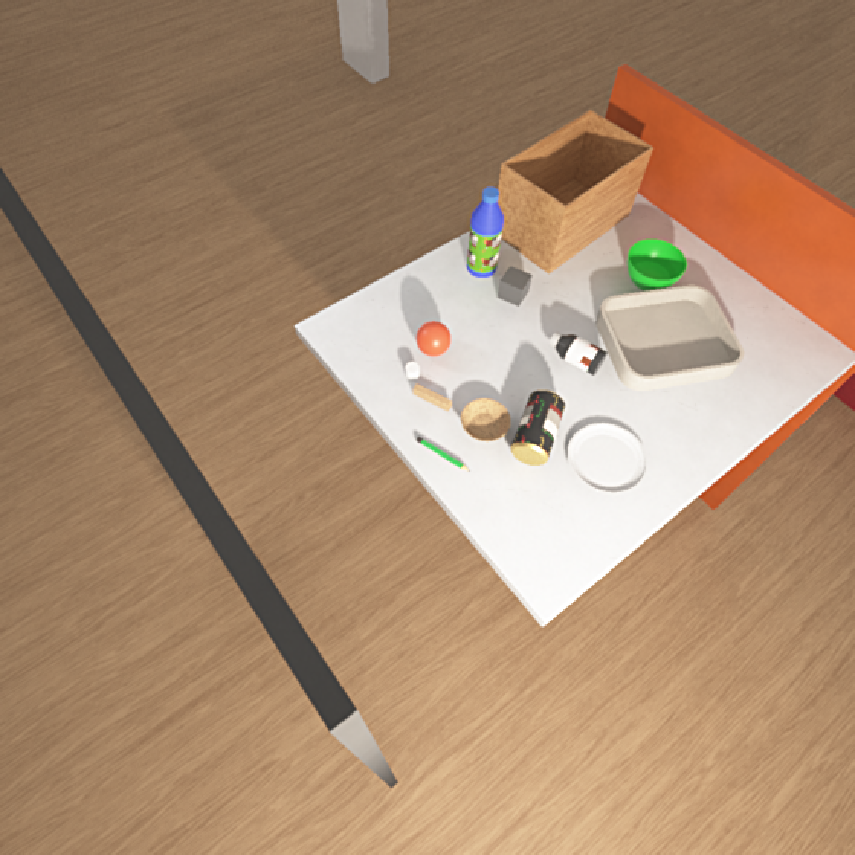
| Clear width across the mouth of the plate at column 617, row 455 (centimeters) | 13 cm |
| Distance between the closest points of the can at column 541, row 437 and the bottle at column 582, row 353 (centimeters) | 10 cm |
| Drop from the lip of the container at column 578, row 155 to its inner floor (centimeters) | 17 cm |
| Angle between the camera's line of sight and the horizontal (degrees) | 59° |
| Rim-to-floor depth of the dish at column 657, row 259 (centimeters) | 5 cm |
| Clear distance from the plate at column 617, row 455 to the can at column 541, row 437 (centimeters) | 3 cm |
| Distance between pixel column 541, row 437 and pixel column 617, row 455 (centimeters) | 16 cm |
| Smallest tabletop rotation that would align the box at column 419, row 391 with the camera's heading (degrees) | 61° |
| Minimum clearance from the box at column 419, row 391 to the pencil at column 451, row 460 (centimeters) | 7 cm |
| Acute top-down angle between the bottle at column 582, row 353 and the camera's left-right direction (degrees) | 35° |
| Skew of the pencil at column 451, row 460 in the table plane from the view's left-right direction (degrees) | 35° |
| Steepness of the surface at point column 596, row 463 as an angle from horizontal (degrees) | 0° |
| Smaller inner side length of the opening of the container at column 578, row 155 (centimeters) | 16 cm |
